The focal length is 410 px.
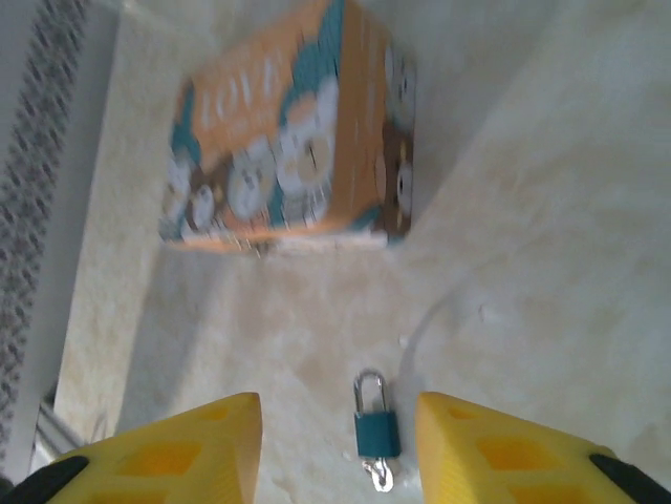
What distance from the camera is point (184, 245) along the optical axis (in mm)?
284

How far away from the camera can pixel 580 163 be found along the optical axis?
18.7 centimetres

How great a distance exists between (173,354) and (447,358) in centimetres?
29.4

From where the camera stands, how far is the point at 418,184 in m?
0.244

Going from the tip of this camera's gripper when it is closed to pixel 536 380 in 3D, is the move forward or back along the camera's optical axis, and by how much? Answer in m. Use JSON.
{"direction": "forward", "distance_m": 0.092}

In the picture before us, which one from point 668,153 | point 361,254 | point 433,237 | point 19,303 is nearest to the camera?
point 668,153

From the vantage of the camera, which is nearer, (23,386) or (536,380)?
(536,380)

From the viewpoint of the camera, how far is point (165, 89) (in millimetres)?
521

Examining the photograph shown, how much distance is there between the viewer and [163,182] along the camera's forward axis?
1.590 feet

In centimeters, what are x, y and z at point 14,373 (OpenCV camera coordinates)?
(-51.4, 18.6, 65.2)

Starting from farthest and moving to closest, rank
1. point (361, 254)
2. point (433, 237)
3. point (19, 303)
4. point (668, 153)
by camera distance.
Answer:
point (19, 303) → point (361, 254) → point (433, 237) → point (668, 153)

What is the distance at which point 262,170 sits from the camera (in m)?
0.227

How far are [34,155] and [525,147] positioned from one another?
76.1 cm

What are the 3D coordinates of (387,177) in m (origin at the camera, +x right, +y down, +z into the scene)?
(0.028, -0.042, 0.223)

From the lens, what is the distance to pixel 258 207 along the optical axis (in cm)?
22.4

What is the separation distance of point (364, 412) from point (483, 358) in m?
0.082

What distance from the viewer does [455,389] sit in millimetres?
210

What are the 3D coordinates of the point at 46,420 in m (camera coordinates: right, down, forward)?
(-0.456, 0.258, 0.643)

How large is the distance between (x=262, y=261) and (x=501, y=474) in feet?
0.943

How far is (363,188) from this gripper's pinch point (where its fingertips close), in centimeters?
13.3

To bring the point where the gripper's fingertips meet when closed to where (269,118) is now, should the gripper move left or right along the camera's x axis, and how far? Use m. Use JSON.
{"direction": "left", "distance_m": 0.037}

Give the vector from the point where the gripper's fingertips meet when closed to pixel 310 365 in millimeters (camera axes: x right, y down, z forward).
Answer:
(-18, 39, 188)

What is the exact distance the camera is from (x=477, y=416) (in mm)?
78

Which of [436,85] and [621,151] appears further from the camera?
[436,85]

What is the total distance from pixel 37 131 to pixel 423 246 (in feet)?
2.381

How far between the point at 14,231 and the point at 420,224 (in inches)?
27.52

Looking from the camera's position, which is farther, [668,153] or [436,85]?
[436,85]
